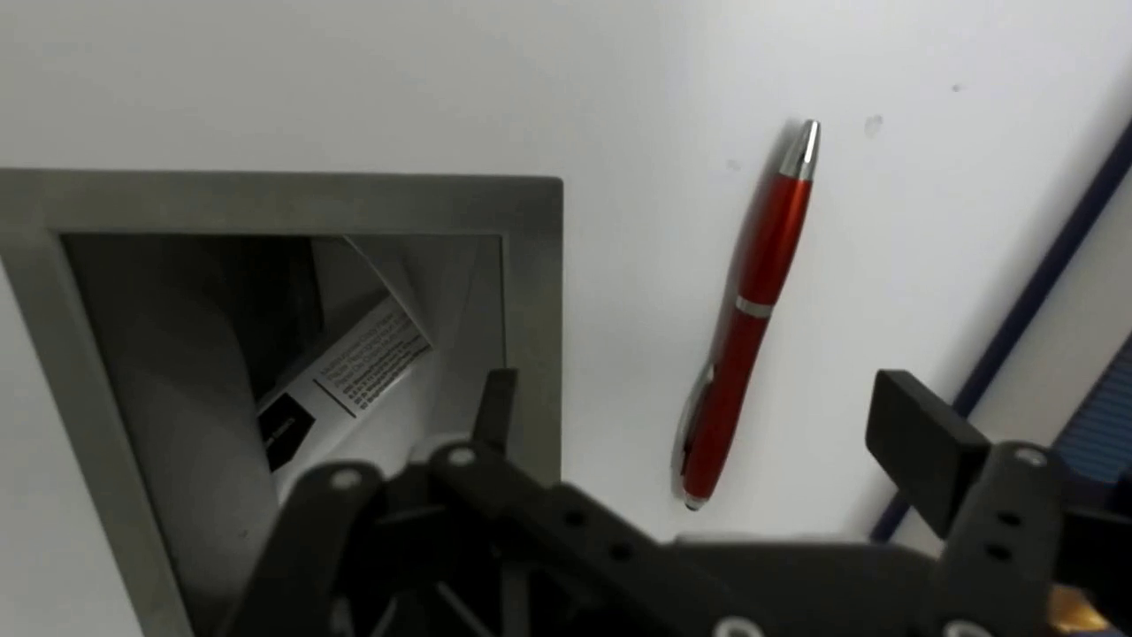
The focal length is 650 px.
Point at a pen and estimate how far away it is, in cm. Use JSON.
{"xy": [768, 255], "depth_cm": 18.8}
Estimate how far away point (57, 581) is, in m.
0.252
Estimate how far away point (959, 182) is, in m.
0.193
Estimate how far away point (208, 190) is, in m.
0.184
